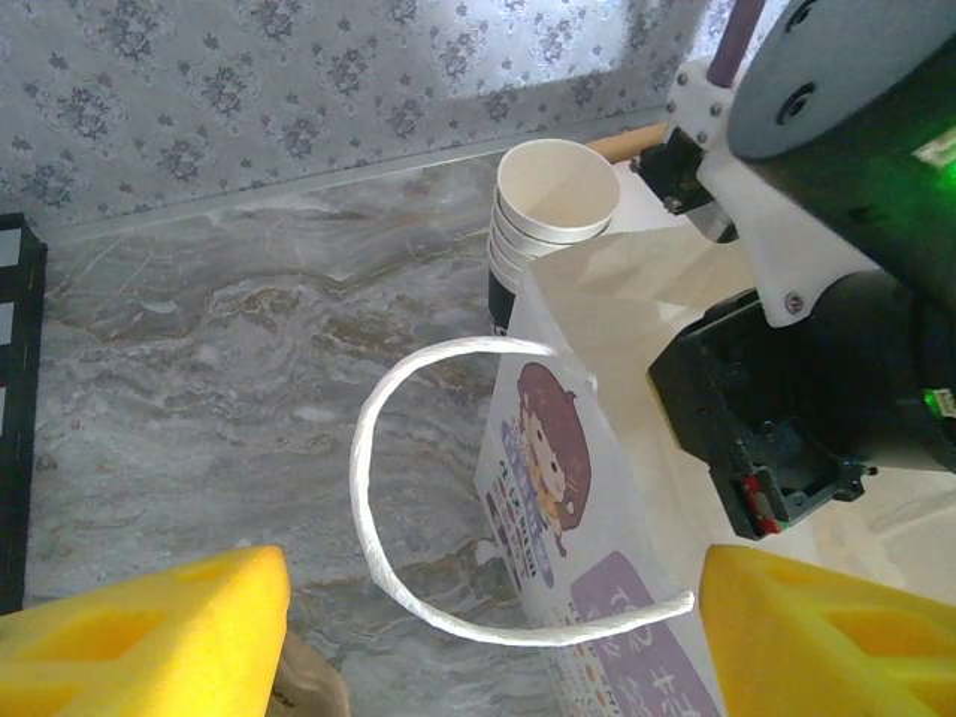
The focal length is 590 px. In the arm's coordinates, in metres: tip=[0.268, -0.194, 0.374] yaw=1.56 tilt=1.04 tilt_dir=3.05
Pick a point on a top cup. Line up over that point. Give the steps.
Top cup: at (559, 190)
Going straight down, the gripper lands at: (425, 708)
Gap right in the image: about 0.075 m
Gap up in the image: about 0.321 m
Image right, in the arm's axes = (cos(yaw), sin(yaw)) = (cos(1.56), sin(1.56)) = (0.011, 1.000)
Image up, in the arm's axes = (-sin(yaw), cos(yaw)) = (-1.000, 0.011)
Move = gap right * image right + gap up * image up = 0.075 * (0.011, 1.000) + 0.321 * (-1.000, 0.011) = (-0.320, 0.079) m
Goal = tip + move = (0.268, -0.194) + (-0.320, 0.079) = (-0.052, -0.115) m
Length of the move = sqrt((-0.320)^2 + 0.079^2) = 0.330 m
Lined up before the move (within 0.02 m)? 0.330 >= 0.02, so no
